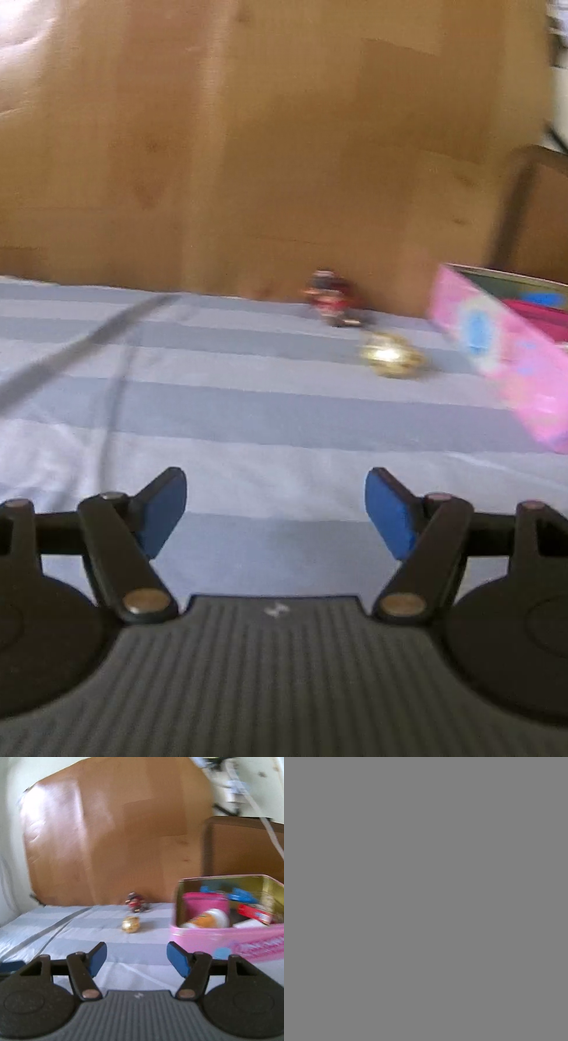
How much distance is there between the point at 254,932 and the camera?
181 mm

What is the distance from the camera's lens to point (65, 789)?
433 millimetres

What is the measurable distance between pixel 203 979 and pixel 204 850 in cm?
44.8

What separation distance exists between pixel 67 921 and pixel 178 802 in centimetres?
48.7

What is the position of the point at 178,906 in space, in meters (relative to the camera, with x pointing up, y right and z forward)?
(-0.016, 0.076, 0.333)

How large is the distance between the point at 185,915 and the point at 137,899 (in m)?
0.186

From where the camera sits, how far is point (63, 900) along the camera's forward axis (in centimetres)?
60.8

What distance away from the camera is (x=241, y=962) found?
7.2 centimetres

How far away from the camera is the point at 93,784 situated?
415mm

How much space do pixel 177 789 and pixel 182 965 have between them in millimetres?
471

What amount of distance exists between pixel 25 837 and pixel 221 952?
78.7cm

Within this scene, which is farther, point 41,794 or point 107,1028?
point 41,794

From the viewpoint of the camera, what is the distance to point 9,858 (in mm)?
594

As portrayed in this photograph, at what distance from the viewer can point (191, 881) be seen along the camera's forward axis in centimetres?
47.3

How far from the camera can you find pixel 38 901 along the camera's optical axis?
2.136 feet

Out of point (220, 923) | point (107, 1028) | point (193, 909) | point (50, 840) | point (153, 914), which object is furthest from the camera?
point (50, 840)

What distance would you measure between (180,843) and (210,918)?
27.4 cm

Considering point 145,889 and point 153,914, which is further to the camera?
point 145,889

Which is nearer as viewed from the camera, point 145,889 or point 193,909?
point 193,909

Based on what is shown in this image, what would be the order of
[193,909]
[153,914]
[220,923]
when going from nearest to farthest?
1. [220,923]
2. [193,909]
3. [153,914]

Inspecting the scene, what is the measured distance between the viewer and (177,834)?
0.444 metres

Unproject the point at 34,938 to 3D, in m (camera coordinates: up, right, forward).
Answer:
(-0.109, -0.300, 0.373)

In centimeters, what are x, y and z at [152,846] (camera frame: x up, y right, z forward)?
(15.6, 3.4, 47.1)
